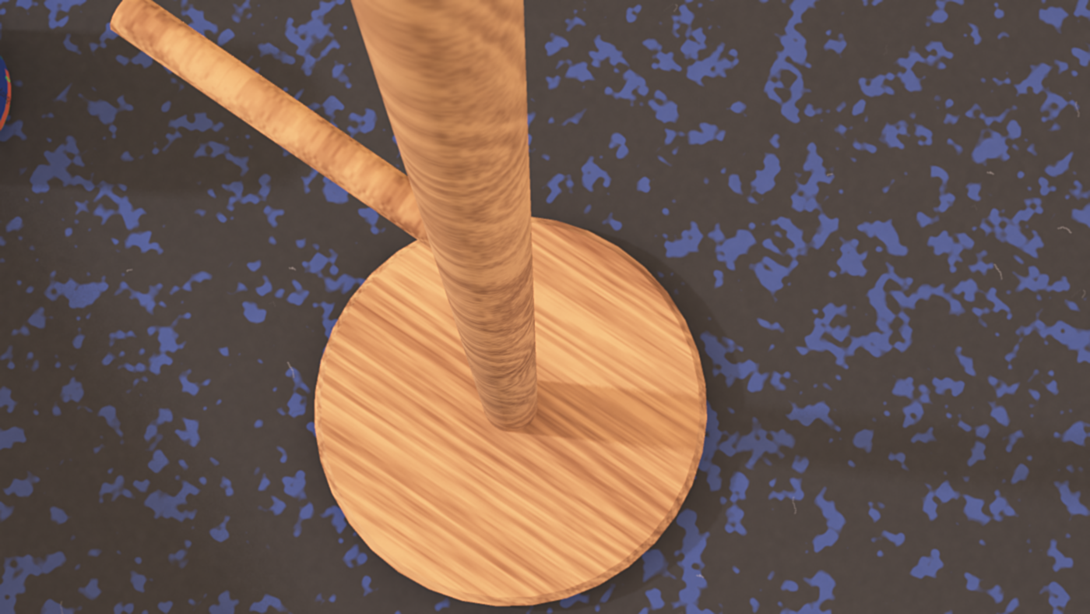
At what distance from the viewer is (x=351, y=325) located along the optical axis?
555 millimetres

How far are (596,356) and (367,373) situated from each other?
0.086 m

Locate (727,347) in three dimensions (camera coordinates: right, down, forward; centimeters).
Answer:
(7.0, 1.5, 56.7)

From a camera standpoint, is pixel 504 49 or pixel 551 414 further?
pixel 551 414

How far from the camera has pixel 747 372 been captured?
1.854 ft

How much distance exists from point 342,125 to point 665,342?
0.506ft

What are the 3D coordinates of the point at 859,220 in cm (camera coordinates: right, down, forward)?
(12.3, -3.4, 57.7)

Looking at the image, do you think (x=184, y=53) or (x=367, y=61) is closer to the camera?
(x=184, y=53)

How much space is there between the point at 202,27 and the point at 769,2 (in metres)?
0.228

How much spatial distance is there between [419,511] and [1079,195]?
0.931ft

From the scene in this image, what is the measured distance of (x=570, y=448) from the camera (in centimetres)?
54.6

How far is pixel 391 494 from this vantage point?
54.2cm

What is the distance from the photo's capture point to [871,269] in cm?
57.3

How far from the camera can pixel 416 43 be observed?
0.541ft

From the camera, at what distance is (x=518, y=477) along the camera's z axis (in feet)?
1.783

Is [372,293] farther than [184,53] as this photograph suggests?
Yes

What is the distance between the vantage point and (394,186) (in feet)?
1.006

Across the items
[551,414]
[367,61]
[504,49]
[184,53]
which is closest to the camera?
[504,49]

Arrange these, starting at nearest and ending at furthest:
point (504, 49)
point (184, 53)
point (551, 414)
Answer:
point (504, 49)
point (184, 53)
point (551, 414)

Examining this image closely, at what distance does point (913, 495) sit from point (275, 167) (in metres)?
0.276

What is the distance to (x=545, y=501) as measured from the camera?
54.2 cm

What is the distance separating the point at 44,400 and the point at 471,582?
0.178 meters

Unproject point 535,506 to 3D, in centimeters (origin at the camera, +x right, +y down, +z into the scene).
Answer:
(-0.4, 7.3, 54.2)
